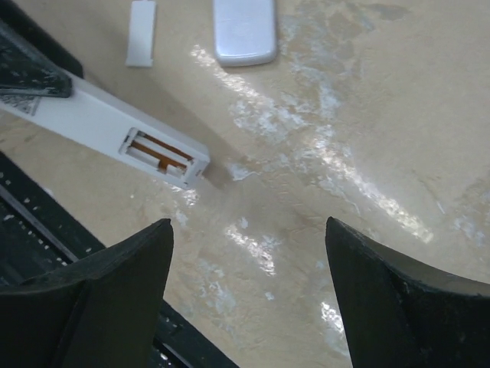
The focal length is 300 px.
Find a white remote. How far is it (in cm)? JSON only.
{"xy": [246, 38], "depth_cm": 25.4}
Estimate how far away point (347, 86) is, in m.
0.26
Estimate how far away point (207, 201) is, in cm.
28.0
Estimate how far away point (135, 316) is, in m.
0.10
